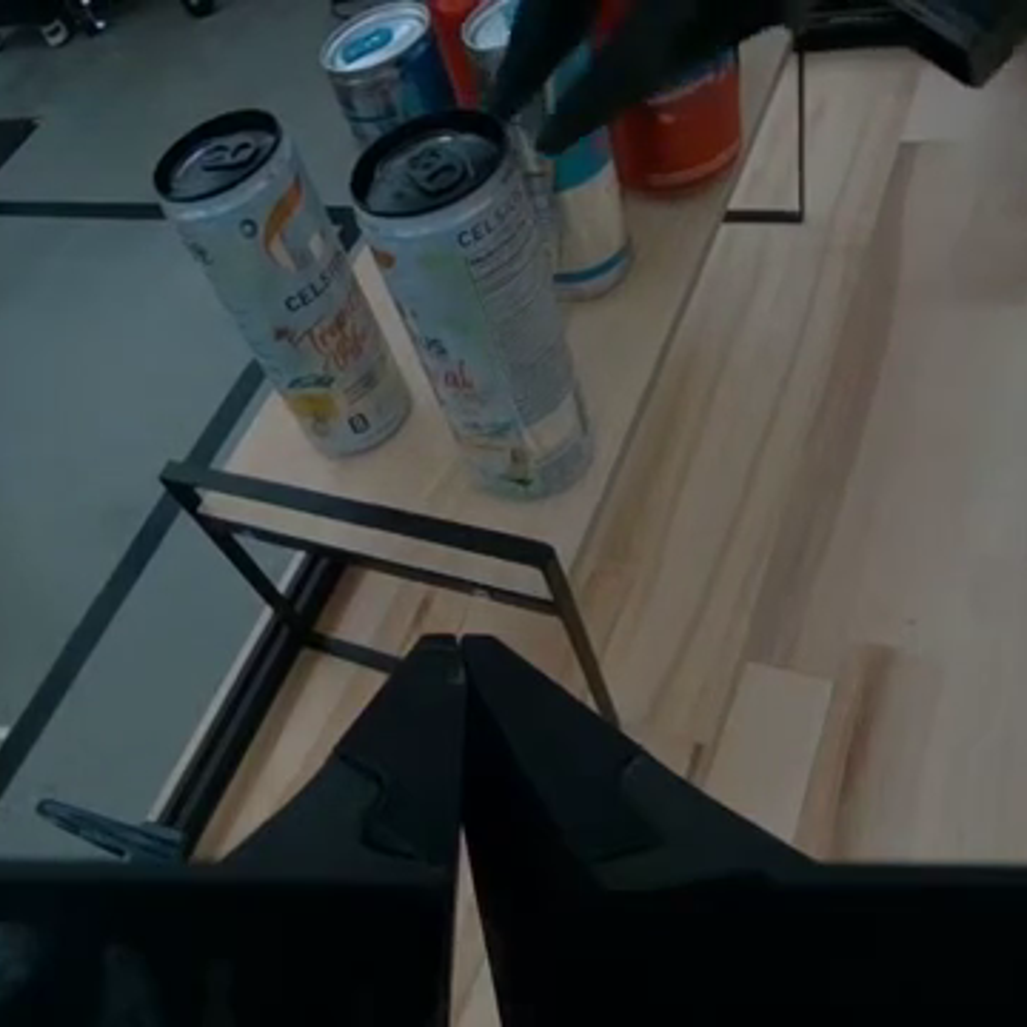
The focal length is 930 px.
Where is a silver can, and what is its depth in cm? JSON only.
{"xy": [238, 198], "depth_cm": 33.8}
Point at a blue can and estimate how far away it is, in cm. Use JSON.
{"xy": [383, 61], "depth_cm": 39.7}
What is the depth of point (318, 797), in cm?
6.7
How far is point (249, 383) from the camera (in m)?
2.050
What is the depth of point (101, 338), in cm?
236.7
